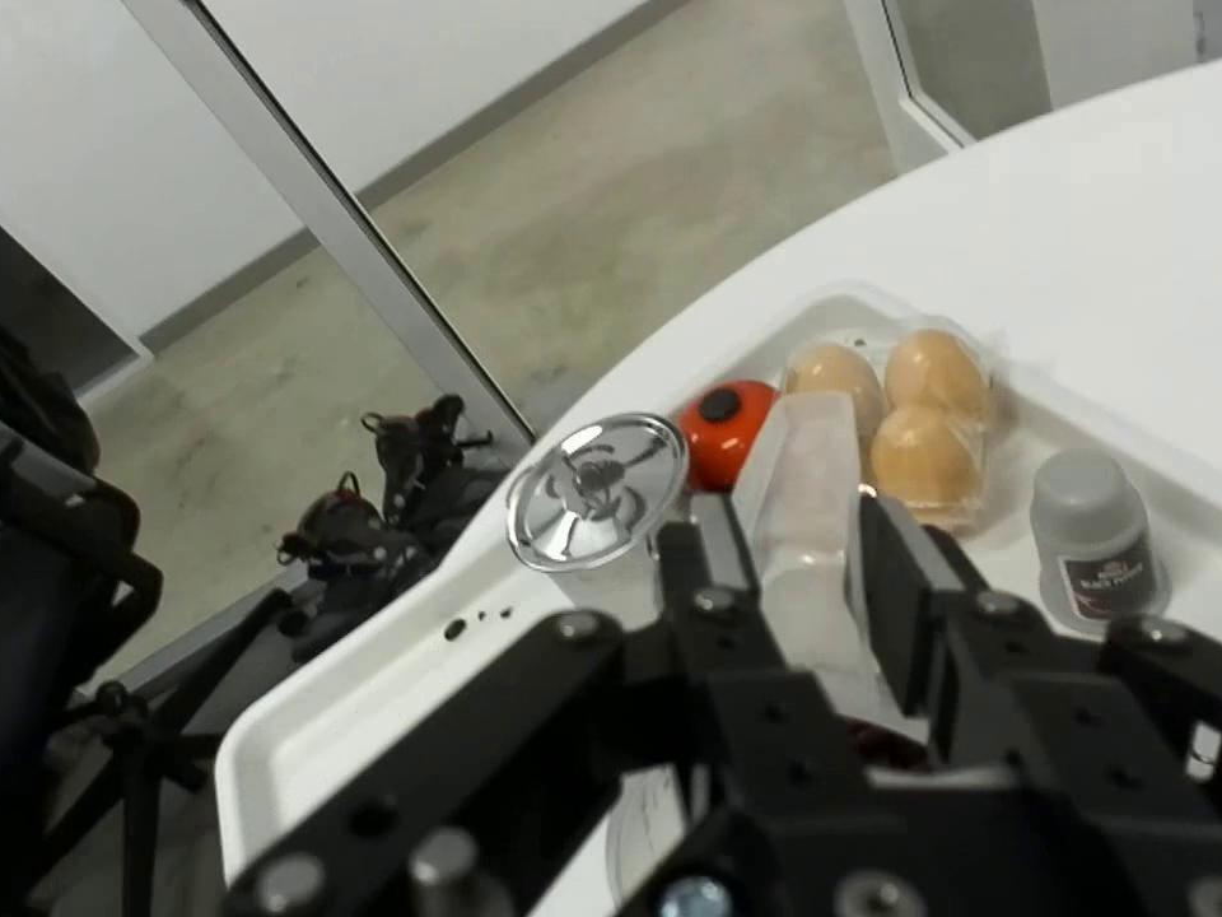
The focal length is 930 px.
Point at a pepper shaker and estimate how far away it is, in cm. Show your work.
Position in the image: (1094, 534)
Edges: (1036, 547), (1147, 522)
Span in the image = sqrt((1147 - 1036)**2 + (547 - 522)**2) = 114 px
Real span ~ 3.9 cm
Depth = focal length * real span / span in the image = 930 * 3.9 / 114 = 31.8 cm
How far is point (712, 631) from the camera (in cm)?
12.3
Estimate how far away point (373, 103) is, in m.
2.86
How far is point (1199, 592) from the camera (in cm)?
34.5
